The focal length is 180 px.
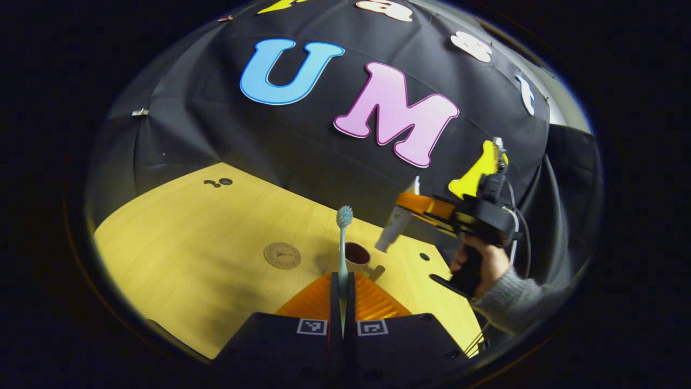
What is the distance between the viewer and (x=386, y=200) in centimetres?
66.2

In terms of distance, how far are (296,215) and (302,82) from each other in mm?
498

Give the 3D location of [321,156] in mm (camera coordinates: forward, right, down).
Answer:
(572, -79, -165)

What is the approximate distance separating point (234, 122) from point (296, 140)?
0.27m

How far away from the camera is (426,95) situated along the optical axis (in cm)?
42.6

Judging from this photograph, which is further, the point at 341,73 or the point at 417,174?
the point at 417,174

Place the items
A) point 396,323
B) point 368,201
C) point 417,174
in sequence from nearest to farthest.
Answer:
point 396,323 < point 417,174 < point 368,201

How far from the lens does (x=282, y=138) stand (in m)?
0.54

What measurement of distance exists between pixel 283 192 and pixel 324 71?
0.53 meters

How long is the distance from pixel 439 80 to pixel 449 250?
0.94 meters

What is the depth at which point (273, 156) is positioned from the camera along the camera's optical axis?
0.58 m

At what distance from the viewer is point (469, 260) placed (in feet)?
0.59

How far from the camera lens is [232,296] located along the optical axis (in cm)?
22.1

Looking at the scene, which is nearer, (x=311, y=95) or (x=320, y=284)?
(x=320, y=284)

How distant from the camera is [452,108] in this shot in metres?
0.44

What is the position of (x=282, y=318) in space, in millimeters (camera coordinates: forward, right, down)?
(64, -32, 70)

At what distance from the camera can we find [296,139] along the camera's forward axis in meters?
0.54

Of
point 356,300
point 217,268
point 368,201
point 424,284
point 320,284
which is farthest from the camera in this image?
point 368,201

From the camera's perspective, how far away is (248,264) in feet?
1.02

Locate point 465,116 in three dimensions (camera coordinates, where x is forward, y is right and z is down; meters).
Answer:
(0.450, 0.445, -0.342)

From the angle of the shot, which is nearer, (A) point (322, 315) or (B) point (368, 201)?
(A) point (322, 315)

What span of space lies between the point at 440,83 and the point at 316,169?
585 millimetres

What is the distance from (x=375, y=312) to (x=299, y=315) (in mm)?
45
